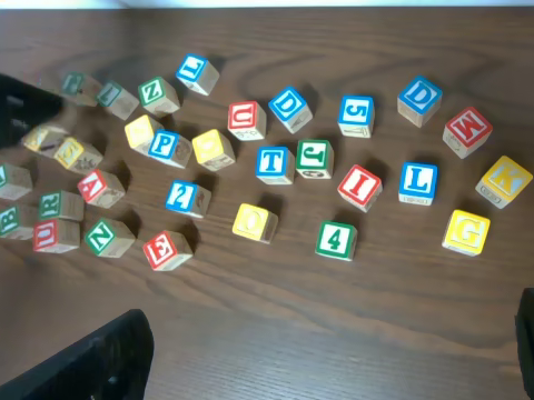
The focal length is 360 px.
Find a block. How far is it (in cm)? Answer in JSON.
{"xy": [507, 178], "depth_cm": 30.2}
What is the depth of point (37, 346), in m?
0.393
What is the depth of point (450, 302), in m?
0.317
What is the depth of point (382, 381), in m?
0.313
